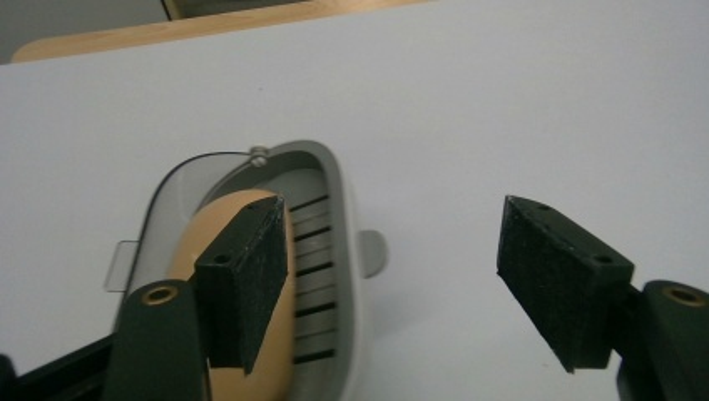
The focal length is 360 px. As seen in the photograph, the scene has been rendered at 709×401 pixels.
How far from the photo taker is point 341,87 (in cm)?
28.5

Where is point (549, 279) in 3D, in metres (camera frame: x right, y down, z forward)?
(0.042, 0.017, 0.078)

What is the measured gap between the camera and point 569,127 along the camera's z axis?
265 millimetres

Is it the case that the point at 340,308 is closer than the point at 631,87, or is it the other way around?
the point at 340,308

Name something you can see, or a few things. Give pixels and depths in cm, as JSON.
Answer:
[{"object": "grey soap dish", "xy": [340, 243], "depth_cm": 15.5}]

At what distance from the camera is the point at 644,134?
0.263 meters

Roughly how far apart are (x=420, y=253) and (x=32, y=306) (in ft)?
0.648

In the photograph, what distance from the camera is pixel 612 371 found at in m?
0.167

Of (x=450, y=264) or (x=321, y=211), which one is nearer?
(x=321, y=211)

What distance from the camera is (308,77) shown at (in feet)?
0.955

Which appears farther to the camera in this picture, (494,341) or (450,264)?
(450,264)

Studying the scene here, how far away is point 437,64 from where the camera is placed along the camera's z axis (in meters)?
0.307

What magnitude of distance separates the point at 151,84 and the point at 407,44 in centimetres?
21.5

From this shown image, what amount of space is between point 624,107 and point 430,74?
0.152 m

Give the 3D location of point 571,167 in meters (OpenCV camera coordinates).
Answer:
(0.145, -0.022, 0.242)

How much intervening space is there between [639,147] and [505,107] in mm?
95

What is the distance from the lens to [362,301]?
142mm

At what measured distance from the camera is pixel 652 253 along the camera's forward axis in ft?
0.672
